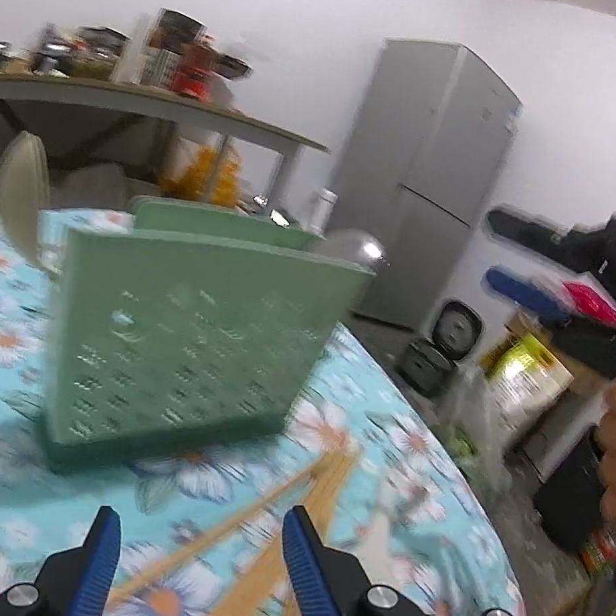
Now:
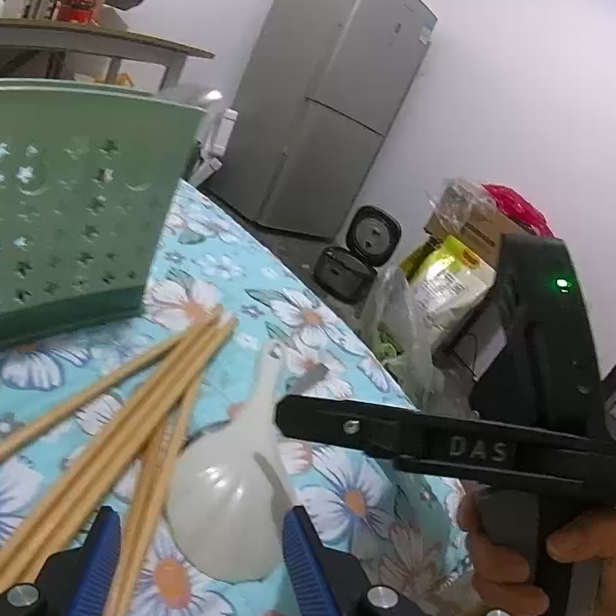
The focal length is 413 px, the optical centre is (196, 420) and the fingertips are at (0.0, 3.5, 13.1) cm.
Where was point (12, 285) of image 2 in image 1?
[193, 404]
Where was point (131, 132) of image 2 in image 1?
[313, 289]
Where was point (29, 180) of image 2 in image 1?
[228, 321]
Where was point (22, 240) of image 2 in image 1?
[210, 369]
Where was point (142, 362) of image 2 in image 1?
[290, 482]
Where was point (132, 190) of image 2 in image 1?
[304, 335]
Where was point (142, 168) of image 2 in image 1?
[316, 318]
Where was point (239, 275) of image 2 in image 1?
[360, 397]
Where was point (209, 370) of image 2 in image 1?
[340, 492]
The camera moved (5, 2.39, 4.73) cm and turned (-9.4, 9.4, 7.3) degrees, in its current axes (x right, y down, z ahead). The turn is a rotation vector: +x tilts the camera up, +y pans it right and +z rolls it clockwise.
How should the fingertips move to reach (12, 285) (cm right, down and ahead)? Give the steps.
Same point in image 1: (193, 404)
Lens distortion: too large to triangulate
Depth by eye ≈ 18.9 cm
Right of the camera ≈ -9.5 cm
Down from the camera ≈ -6.9 cm
Offset = (right, down, depth) - fingertips = (-9.5, -6.9, 18.9) - (0.0, 3.5, 13.1) = (-9.5, -10.4, 5.8) cm
Between the fingers? no
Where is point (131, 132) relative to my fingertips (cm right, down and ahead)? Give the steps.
Same point in image 1: (313, 289)
Lens distortion: too large to triangulate
Depth by eye ≈ 16.1 cm
Right of the camera ≈ -3.1 cm
Down from the camera ≈ -13.8 cm
Offset = (right, down, depth) - fingertips = (-3.1, -13.8, 16.1) - (0.0, 3.5, 13.1) = (-3.1, -17.3, 3.0) cm
Between the fingers? no
